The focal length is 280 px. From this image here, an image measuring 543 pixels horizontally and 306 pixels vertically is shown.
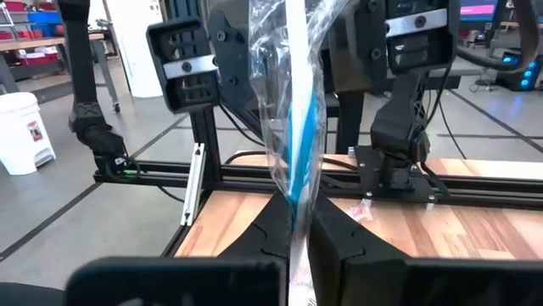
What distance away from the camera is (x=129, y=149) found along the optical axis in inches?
105.32

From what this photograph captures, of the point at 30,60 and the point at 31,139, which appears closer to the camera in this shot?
the point at 31,139

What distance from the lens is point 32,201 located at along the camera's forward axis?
77.74 inches

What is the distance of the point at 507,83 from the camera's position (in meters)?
4.036

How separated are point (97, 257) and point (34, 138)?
5.047ft

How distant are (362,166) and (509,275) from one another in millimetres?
571

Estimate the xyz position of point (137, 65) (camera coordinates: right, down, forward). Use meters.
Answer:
(-1.848, -1.216, 3.795)

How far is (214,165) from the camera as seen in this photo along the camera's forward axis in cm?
55.2

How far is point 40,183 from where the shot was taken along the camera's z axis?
218.5cm

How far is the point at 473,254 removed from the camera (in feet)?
1.304

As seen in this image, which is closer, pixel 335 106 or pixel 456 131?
pixel 335 106

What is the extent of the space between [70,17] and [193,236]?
42.9 centimetres

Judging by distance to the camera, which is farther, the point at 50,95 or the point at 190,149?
the point at 50,95

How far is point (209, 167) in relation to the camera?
548 mm

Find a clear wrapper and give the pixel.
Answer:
[292,101]

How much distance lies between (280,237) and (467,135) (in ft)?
10.772

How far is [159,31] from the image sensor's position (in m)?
0.171

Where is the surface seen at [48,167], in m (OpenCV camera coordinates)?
(-1.979, 0.119, 2.426)
